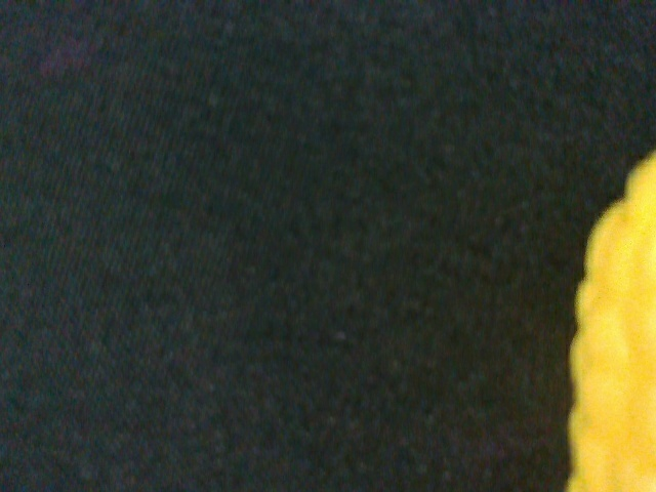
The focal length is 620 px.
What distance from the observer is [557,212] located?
57 mm

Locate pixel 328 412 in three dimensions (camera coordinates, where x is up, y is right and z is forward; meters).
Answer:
(-0.015, 0.000, 0.057)

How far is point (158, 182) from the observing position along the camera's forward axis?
0.057m

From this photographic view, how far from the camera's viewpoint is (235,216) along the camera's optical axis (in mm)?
57

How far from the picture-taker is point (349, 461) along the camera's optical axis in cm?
5.7

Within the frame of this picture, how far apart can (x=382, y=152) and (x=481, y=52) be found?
12mm

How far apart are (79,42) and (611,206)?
0.050 m

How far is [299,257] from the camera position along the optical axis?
57 mm

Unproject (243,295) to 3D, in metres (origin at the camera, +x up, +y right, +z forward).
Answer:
(-0.004, -0.008, 0.057)

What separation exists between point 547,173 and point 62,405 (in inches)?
1.92

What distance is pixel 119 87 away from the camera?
57mm

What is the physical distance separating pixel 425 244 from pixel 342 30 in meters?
0.021

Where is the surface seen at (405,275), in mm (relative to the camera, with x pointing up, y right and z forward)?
(-3, 7, 57)

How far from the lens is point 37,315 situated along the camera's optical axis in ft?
0.188

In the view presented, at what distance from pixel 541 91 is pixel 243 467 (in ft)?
0.142

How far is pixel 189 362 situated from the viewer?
0.187ft

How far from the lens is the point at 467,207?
5.6cm

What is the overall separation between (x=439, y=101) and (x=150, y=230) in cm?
2.9
